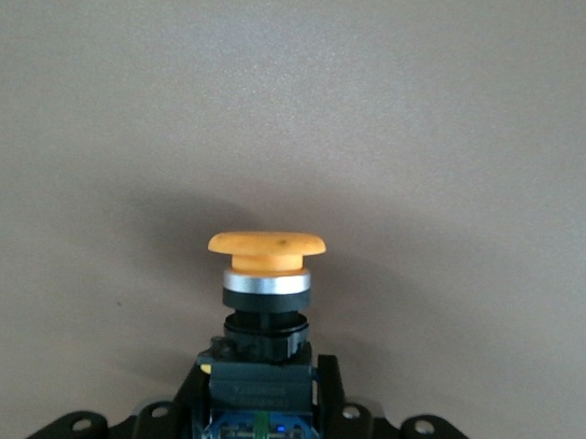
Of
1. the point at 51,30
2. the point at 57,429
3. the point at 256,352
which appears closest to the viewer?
the point at 57,429

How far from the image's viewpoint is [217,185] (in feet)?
0.552

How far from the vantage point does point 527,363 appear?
17.9cm

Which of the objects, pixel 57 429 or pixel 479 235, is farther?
pixel 479 235

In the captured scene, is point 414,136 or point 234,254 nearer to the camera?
point 234,254

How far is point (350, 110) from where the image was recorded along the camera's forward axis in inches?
6.47

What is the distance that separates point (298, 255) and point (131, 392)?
0.107 meters

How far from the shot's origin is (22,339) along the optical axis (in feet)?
0.582

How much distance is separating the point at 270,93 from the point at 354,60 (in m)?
0.035

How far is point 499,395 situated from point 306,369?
106 mm

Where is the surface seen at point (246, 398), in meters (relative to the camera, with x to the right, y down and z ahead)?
(-0.015, 0.056, 0.129)

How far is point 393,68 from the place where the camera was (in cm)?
16.2

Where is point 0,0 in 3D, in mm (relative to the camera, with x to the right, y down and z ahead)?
(-110, -83, 159)

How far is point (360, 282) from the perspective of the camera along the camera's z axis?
17.4 cm

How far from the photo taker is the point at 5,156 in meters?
0.167

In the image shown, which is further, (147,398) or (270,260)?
(147,398)

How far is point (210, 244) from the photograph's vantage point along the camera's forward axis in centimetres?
13.6

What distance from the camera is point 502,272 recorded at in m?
0.173

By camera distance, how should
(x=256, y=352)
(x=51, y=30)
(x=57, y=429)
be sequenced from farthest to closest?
(x=51, y=30), (x=256, y=352), (x=57, y=429)

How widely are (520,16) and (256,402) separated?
17.0cm

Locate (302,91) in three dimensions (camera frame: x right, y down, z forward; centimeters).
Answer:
(0.4, -5.0, 16.3)

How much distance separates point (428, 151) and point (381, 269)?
5.1cm

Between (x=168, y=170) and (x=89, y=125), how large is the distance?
3.5cm
